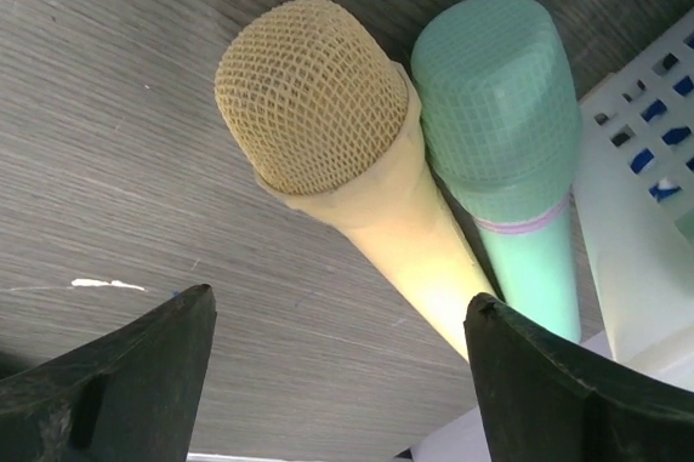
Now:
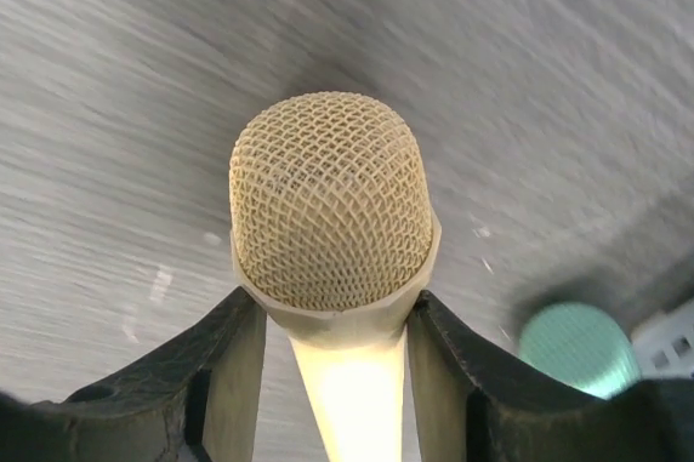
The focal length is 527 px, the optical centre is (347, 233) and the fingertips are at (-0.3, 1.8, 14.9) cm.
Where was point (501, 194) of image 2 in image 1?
out of view
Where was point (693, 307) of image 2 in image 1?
[642, 56]
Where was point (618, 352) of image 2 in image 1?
[540, 36]
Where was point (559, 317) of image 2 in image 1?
[471, 5]
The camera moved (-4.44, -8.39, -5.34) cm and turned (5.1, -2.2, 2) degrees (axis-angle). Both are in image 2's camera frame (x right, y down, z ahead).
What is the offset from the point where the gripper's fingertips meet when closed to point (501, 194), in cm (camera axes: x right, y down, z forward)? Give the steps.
Match in image 1: out of view, so can't triangulate
Estimated depth ≈ 16.3 cm
Right of the camera = (x − centre x) × depth / focal length = (501 − 347) × 16.3 / 527 = 4.8 cm
Down from the camera = (y − centre y) × depth / focal length = (194 − 233) × 16.3 / 527 = -1.2 cm
From the fingertips = (right, down, depth) − fingertips = (4.8, -1.2, 16.3) − (-0.3, 1.8, 14.9) = (5.1, -3.0, 1.4) cm
If I closed now, would that point be between the fingertips? no
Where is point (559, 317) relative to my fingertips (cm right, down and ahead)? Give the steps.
Match in image 1: (471, 5)
Lens distortion: small
Corrected for the turn = (471, 5) rotated by (-5.1, 2.2, -2) degrees = (481, 53)
Disparity in y = 53 − 317 = -264 px
Pixels from centre = 53 − 233 = -180 px
Depth = (focal length × move down − pixels from centre × move ahead) / disparity = (527 × (-8.39) − (-180) × (-5.34)) / (-264) = (-4421.53 − 961.2) / (-264) = -5382.73 / (-264) = 20.4 cm
Right of the camera = (x − centre x) × depth / focal length = (559 − 347) × 20.4 / 527 = 8.2 cm
Down from the camera = (y − centre y) × depth / focal length = (317 − 233) × 20.4 / 527 = 3.3 cm
From the fingertips = (right, down, depth) − fingertips = (8.2, 3.3, 20.4) − (-0.3, 1.8, 14.9) = (8.5, 1.5, 5.5) cm
If I closed now, would that point be between the fingertips? no
